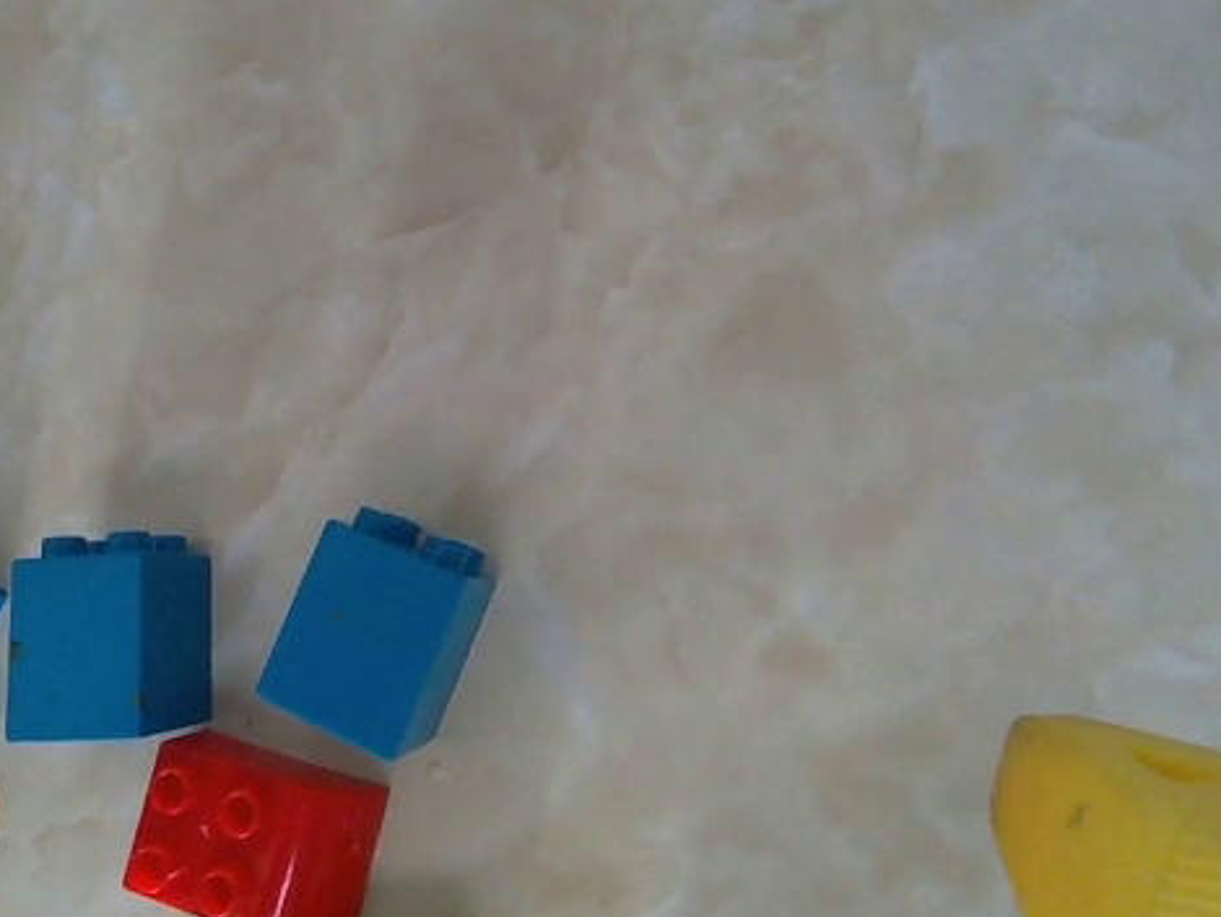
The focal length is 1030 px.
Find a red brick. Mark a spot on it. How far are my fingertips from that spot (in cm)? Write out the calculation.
Where the fingertips would meet: pixel (495, 768), depth: about 9.3 cm
Red brick: pixel (255, 835), depth: about 20.9 cm
Ahead = object depth - fingertip depth = 20.9 - 9.3 = 11.6 cm
Right of the fingertips: about -4.8 cm
Down from the fingertips: about 5.8 cm
Straight-line distance = sqrt(ahead^2 + right^2 + down^2) = sqrt(11.6^2 + (-4.8)^2 + 5.8^2) = 13.8 cm
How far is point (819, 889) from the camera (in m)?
0.205
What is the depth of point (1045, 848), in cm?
8.6
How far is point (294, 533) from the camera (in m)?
0.243
